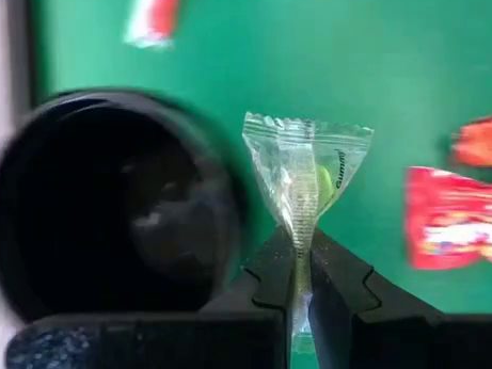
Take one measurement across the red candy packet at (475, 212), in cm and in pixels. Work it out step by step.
Physical span ≈ 5.5 cm
Opposite edges: (472, 262), (478, 182)
Span in the image = √((478 - 472)² + (262 - 182)²) = 80 px
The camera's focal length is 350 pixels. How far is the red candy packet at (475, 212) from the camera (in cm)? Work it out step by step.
Distance = focal length × physical span / span in the image = 350 × 5.5 / 80 = 24.1 cm
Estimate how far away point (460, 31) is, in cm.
24.4
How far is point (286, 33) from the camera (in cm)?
26.8
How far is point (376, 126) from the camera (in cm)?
25.7
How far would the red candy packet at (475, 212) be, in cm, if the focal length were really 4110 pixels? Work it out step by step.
Distance = focal length × physical span / span in the image = 4110 × 5.5 / 80 = 282.6 cm
